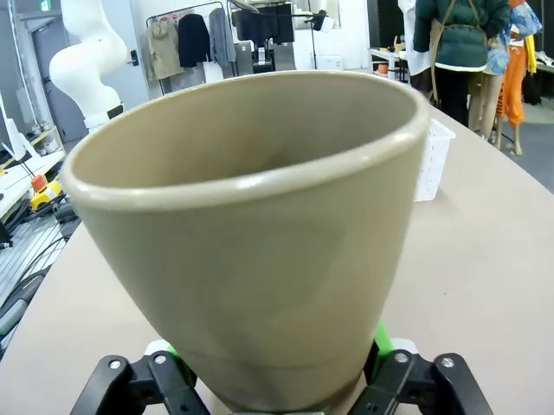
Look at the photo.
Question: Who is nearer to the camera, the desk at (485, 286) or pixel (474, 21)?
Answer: Should be the desk at (485, 286).

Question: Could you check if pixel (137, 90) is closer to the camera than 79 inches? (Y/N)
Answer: N

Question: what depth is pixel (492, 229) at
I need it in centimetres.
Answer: About 25.0 centimetres from the camera.

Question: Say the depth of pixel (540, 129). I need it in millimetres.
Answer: It's roughly 2630 millimetres from the lens.

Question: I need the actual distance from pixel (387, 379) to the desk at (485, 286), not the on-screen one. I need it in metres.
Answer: 0.173 metres or so.

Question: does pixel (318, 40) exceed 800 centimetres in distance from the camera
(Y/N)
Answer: N

